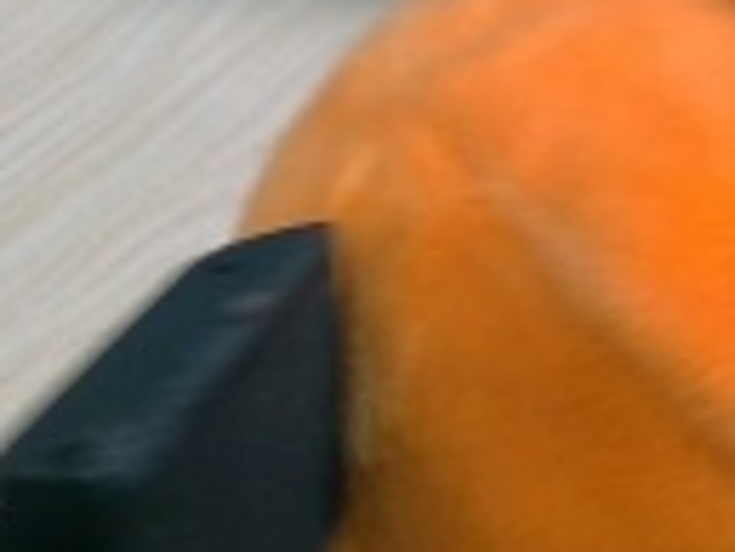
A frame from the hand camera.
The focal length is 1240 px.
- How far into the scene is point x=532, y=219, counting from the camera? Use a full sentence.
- The camera is separated from point x=532, y=219 by 8.1 centimetres.
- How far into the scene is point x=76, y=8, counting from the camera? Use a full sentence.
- The camera is separated from point x=76, y=8 by 30.9 centimetres.
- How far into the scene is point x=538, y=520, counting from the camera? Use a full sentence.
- The camera is separated from point x=538, y=520 by 7.9 centimetres.
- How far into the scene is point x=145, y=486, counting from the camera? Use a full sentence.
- The camera is separated from point x=145, y=486 by 6.7 centimetres.
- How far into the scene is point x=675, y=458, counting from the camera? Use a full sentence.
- The camera is separated from point x=675, y=458 by 7.4 centimetres.
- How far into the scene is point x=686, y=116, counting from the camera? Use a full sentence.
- The camera is separated from point x=686, y=116 by 8.0 centimetres.
